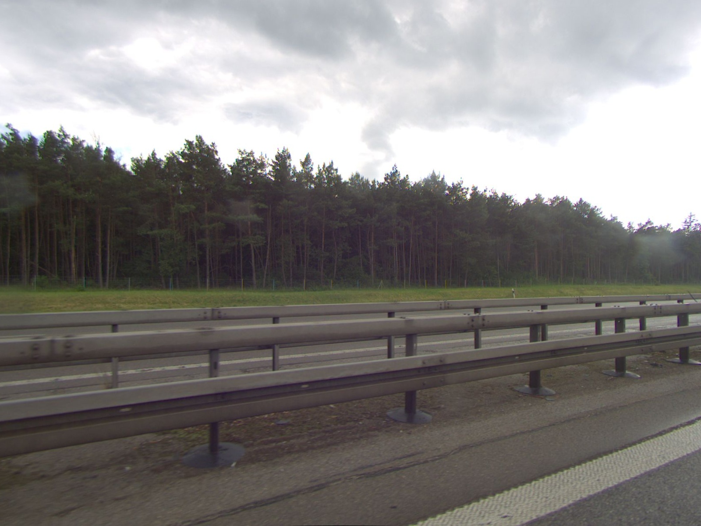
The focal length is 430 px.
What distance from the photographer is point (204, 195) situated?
45376 mm

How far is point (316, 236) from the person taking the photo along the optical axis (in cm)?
6063

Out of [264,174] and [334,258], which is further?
[334,258]

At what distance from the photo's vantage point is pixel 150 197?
41561 mm

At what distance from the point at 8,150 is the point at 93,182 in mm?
6949

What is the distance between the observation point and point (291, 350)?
12.1 feet

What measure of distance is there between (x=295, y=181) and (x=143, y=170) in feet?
54.5

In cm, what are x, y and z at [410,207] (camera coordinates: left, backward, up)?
(-829, -5944, 725)

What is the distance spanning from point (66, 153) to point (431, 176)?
4349 centimetres

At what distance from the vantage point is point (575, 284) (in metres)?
61.2

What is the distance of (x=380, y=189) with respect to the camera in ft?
181

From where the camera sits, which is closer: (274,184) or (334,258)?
(274,184)

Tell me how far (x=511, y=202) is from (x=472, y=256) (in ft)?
46.8

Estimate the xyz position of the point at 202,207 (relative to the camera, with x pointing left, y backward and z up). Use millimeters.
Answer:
(16678, -48358, 6040)

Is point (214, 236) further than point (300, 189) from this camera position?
No

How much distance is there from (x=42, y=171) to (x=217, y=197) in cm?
1590

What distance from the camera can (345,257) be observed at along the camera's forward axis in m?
56.1

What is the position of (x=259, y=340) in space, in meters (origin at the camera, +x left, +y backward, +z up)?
(0.75, -3.56, -0.62)

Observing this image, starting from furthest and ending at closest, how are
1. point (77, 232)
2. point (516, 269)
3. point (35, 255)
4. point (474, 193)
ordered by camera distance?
point (516, 269) > point (474, 193) > point (77, 232) > point (35, 255)

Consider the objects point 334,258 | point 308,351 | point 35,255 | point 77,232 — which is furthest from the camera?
point 334,258

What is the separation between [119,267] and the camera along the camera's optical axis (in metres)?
47.1

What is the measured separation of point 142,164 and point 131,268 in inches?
420

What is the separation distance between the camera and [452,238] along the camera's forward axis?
2341 inches
